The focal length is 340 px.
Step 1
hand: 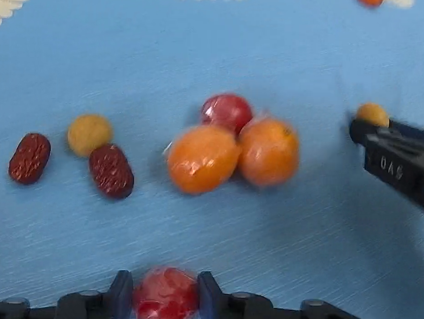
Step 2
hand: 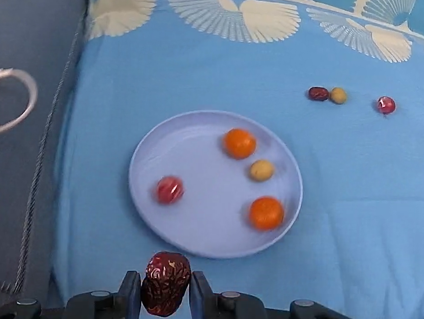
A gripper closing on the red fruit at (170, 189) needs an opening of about 31 mm.
